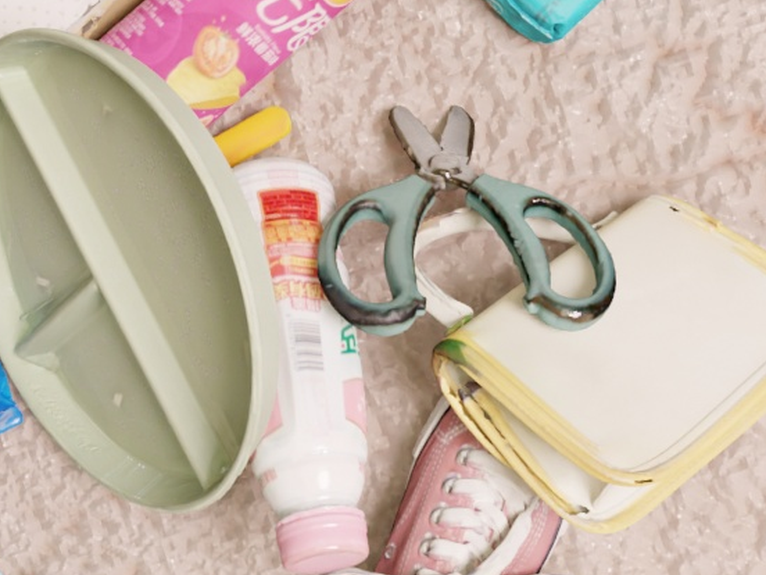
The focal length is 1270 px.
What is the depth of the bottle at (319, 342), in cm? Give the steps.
Edges: (293, 159), (319, 574)
Physical span ≈ 19.8 cm
Span in pixels = √((319 - 293)² + (574 - 159)²) = 416 px
Distance = focal length · physical span / span in pixels = 1270 · 19.8 / 416 = 60.4 cm
